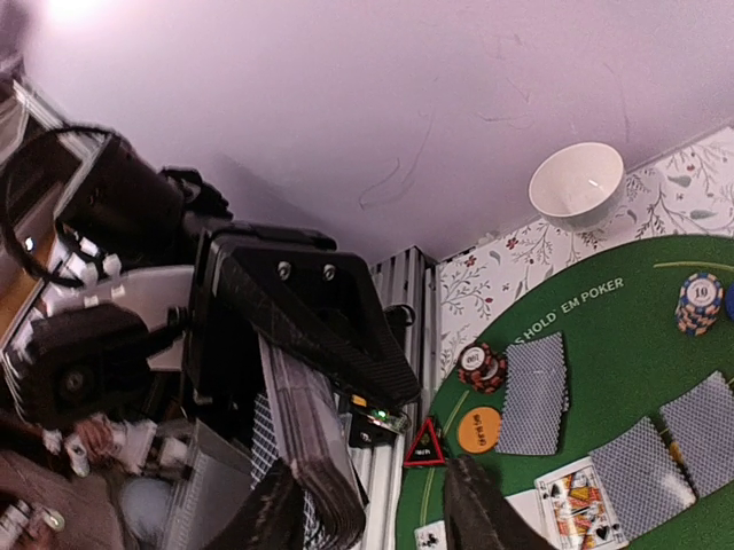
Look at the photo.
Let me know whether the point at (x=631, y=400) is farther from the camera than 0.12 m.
yes

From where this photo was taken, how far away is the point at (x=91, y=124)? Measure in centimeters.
50 cm

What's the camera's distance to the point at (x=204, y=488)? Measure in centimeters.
60 cm

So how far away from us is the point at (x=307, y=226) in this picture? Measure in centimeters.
63 cm

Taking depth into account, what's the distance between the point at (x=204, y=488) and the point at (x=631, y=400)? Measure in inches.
27 in

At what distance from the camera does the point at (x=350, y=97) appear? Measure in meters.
0.46 m

